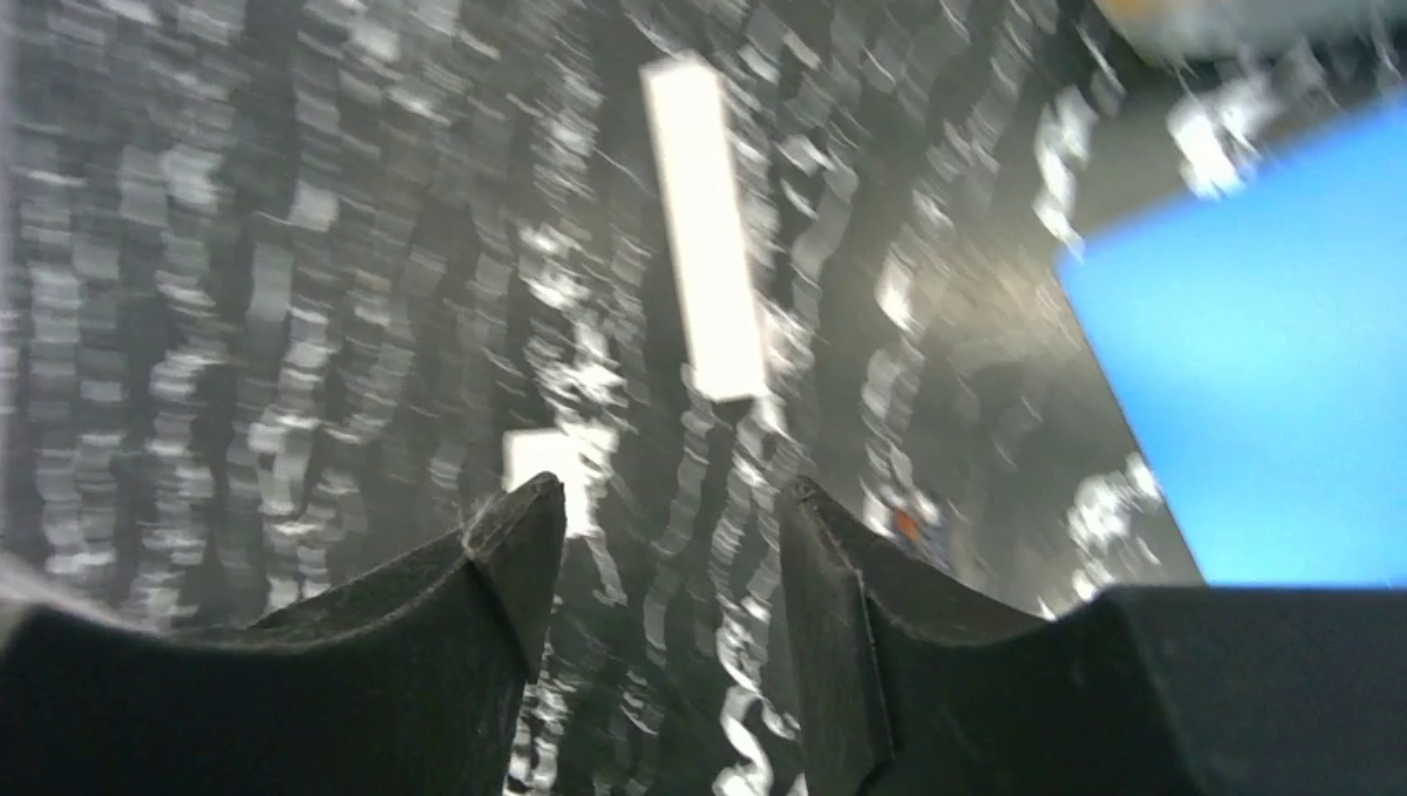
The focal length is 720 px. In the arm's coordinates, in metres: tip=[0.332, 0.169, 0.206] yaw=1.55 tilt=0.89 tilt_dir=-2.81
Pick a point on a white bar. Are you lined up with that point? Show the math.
White bar: pixel (681, 82)
Spot straight below the gripper: (854, 418)
Offset right in the image: about -0.074 m
Offset up in the image: about 0.155 m
Image right, in the arm's axes = (cos(yaw), sin(yaw)) = (cos(1.55), sin(1.55)) = (0.021, 1.000)
Image up, in the arm's axes = (-sin(yaw), cos(yaw)) = (-1.000, 0.021)
Move = offset right * image right + offset up * image up = -0.074 * (0.021, 1.000) + 0.155 * (-1.000, 0.021) = (-0.157, -0.071) m
Goal = tip + move = (0.332, 0.169) + (-0.157, -0.071) = (0.175, 0.098) m
Distance to move = sqrt((-0.157)^2 + (-0.071)^2) = 0.172 m
Lined up (within 0.02 m)? 0.172 >= 0.02, so no
